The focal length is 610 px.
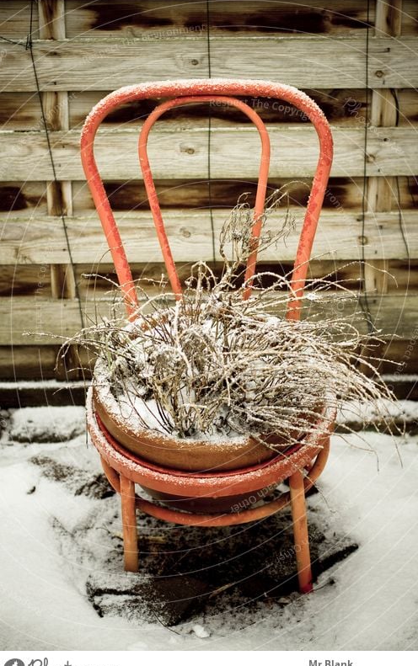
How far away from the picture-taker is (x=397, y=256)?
7.13 feet

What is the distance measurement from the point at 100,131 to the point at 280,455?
129 cm

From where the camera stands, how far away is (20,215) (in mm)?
2138

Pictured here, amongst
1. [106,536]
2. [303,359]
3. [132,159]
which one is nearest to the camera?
[303,359]

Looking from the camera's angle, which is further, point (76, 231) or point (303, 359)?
point (76, 231)

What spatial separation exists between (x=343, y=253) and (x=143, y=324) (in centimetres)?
98

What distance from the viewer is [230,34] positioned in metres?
1.94

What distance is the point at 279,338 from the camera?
4.07ft

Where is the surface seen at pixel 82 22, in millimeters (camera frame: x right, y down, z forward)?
(-401, -984, 1935)

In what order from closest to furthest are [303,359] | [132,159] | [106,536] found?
[303,359] → [106,536] → [132,159]

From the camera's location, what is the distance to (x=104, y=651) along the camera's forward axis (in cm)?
134

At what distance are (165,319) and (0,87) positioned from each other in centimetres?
118

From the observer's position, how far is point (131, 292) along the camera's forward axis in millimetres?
1585

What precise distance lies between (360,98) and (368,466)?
4.02 ft

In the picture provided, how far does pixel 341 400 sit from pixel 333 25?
1317mm

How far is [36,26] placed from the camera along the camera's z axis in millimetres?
1943

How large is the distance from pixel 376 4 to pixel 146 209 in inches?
38.7

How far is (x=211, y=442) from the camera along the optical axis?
1216mm

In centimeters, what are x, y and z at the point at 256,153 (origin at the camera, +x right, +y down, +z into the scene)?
(16, -60, 205)

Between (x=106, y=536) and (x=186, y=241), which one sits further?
(x=186, y=241)

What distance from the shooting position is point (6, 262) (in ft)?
7.16

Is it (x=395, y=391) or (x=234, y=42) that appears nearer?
(x=234, y=42)

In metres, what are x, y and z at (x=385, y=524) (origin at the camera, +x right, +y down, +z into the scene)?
(0.51, 0.56, 1.77)
